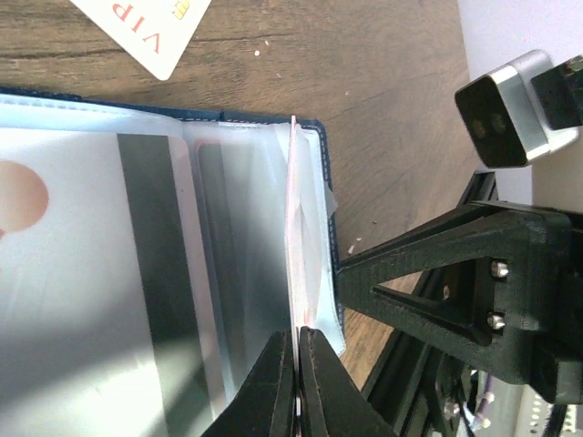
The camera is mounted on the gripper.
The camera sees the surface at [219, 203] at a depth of 4.8 in.
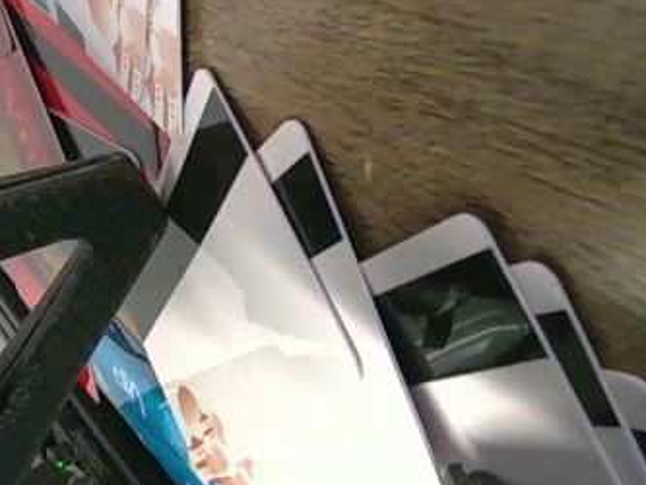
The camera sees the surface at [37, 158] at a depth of 8.3 in.
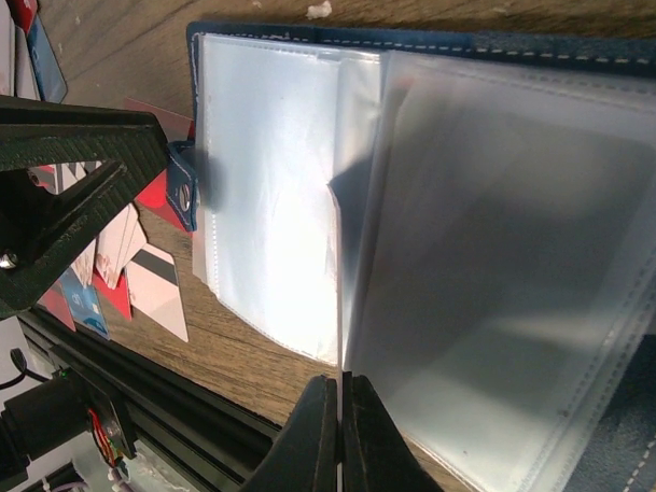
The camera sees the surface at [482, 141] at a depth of 3.1 in.
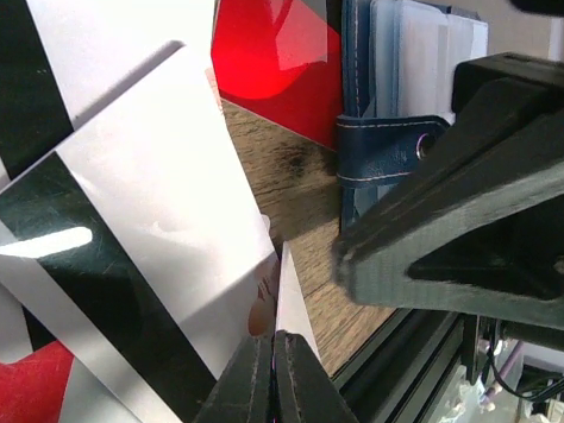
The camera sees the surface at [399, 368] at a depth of 9.9 in.
